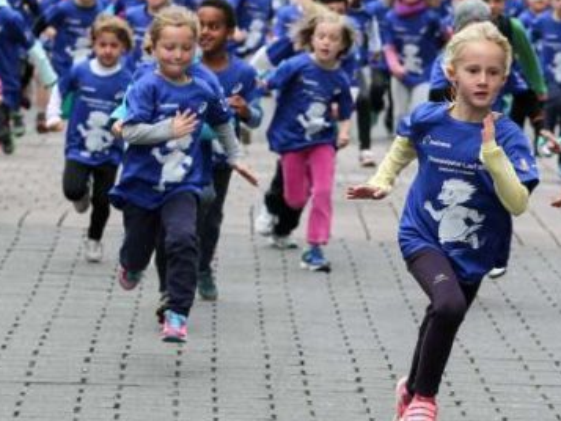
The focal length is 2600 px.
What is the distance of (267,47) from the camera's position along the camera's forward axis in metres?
15.2

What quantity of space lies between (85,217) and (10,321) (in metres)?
4.14

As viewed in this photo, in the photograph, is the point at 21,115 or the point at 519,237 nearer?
the point at 519,237

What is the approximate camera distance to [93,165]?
14293mm

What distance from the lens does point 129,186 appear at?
38.1ft

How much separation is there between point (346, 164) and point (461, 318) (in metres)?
11.0

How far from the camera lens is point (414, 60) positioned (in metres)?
20.3

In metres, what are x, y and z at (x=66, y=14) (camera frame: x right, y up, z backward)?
(-1.63, 1.49, -19.90)

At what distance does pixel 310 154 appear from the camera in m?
14.6

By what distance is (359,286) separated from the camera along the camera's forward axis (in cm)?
1360

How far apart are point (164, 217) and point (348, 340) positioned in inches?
40.9

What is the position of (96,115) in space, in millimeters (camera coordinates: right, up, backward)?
(-999, 517, -14170)

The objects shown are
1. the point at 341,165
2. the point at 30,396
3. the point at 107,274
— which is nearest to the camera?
the point at 30,396

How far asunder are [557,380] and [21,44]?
26.8 ft

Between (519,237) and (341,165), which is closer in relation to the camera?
(519,237)

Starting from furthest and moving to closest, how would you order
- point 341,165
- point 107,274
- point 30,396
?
point 341,165, point 107,274, point 30,396

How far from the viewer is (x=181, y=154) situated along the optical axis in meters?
11.5

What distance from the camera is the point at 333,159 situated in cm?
1471

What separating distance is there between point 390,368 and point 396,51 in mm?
9521

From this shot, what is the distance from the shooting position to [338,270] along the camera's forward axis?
559 inches

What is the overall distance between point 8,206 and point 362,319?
4614 millimetres

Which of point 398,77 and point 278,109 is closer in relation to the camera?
point 278,109

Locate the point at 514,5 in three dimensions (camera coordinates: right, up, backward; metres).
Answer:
(2.03, 1.78, -22.46)
